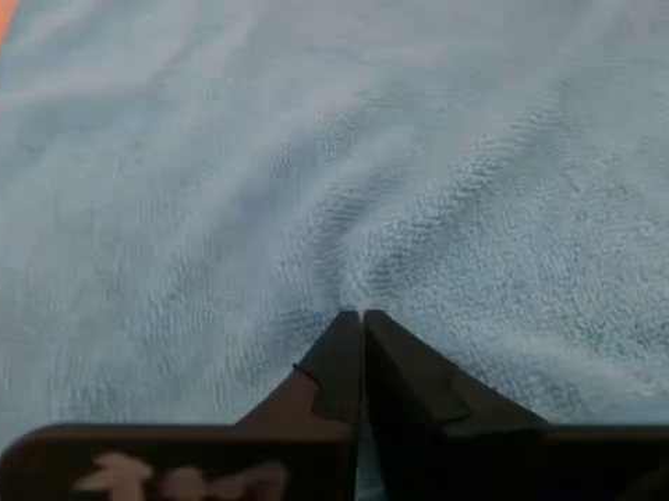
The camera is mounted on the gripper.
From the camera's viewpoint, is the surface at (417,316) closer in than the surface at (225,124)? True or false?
true

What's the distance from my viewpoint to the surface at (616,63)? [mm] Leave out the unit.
146

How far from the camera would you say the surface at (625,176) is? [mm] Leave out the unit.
127

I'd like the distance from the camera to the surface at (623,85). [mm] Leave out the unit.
142

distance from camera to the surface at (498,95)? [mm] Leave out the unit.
140

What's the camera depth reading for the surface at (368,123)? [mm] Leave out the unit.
137

